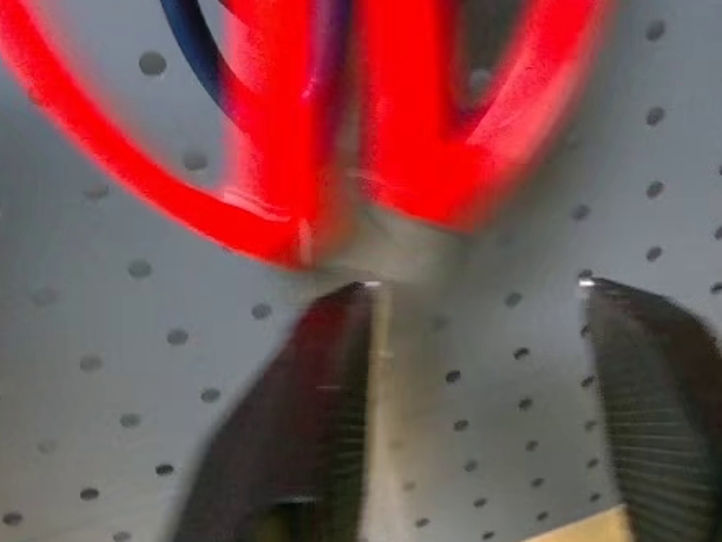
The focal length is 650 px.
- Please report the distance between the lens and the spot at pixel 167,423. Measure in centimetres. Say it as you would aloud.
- twenty centimetres
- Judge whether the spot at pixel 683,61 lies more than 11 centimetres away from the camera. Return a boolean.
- true
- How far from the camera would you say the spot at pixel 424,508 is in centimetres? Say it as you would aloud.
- twenty-four centimetres
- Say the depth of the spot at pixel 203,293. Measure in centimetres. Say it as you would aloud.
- seventeen centimetres
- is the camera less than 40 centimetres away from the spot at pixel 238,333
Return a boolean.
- true
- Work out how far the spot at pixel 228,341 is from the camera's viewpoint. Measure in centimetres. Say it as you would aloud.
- eighteen centimetres
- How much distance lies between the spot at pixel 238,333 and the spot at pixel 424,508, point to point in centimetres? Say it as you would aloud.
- eleven centimetres
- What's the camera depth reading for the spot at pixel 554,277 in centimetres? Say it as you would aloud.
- nineteen centimetres
